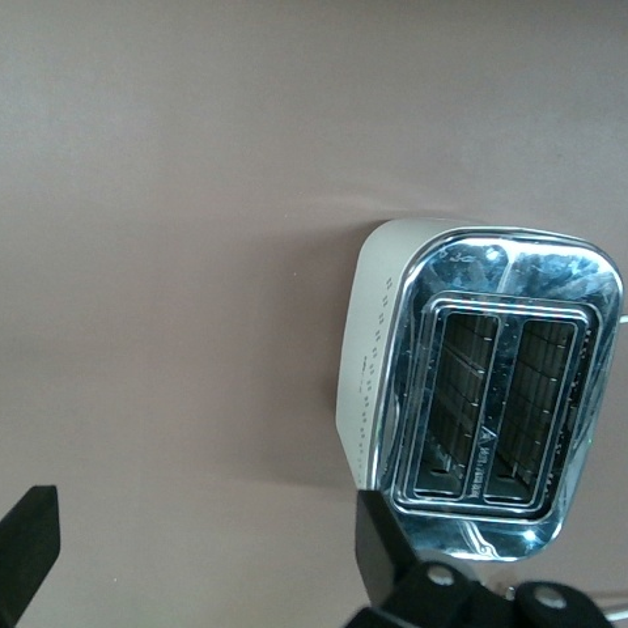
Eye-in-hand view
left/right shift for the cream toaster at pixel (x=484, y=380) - Right 180 mm.
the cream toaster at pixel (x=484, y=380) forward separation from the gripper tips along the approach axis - 189 mm.
